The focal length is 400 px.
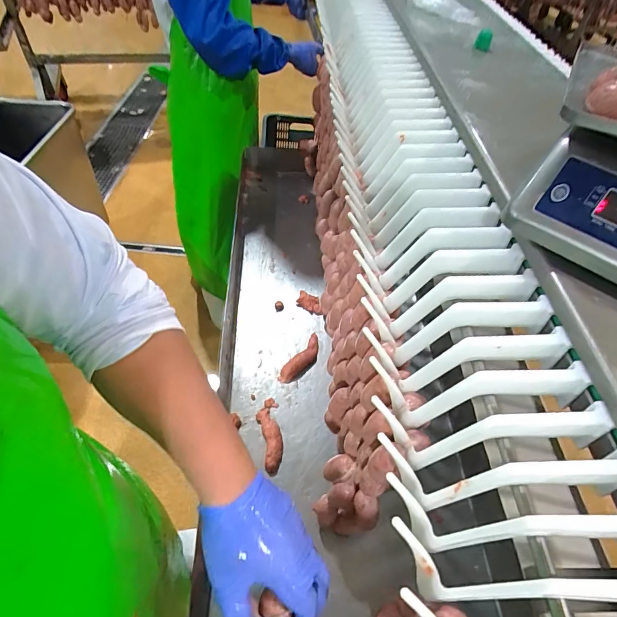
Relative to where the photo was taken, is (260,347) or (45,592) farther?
(260,347)

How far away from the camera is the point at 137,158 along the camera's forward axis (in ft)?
7.797

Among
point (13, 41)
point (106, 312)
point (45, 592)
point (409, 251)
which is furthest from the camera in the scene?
point (13, 41)

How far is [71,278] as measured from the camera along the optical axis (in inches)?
11.73

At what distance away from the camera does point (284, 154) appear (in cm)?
109.8

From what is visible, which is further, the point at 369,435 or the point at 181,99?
the point at 181,99

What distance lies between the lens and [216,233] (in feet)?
4.377

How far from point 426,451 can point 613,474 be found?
140mm

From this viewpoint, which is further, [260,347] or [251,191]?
[251,191]

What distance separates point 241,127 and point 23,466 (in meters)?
0.950

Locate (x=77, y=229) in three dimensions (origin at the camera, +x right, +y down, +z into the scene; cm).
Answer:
(-17.9, -6.1, 30.7)

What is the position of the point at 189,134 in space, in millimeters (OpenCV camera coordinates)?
(-338, -494, 1124)

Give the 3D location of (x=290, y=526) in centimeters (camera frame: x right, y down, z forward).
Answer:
(-1.6, 19.7, 35.9)

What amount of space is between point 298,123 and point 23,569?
5.930ft

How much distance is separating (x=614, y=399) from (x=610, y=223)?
0.546 ft

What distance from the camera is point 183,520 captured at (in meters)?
1.135

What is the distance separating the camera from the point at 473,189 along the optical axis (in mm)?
526

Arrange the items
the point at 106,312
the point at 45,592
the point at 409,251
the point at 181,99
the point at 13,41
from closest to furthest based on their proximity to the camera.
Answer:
1. the point at 45,592
2. the point at 106,312
3. the point at 409,251
4. the point at 181,99
5. the point at 13,41

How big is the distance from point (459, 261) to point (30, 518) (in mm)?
432

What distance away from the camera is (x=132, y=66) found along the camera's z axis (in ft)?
7.456

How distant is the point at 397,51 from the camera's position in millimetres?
791

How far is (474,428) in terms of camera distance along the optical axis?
33.7 centimetres

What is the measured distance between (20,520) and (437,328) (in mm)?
371
